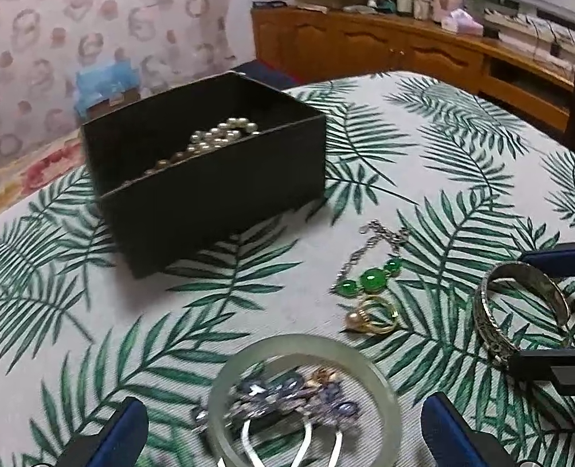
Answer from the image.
how far away is the point at (188, 323) from the camera in this shot
Give it in metres.
0.159 meters
I need to know which is nearer the camera, the point at (548, 440) or the point at (196, 55).
The point at (548, 440)
From the camera's point of view, which is nearer: the point at (480, 457) or the point at (210, 328)?
The point at (480, 457)
Range to the point at (438, 407)? Give it in metres.
0.093 meters
How far off is the point at (39, 282) from whoever took this picture? Give it in metres.
0.186 meters
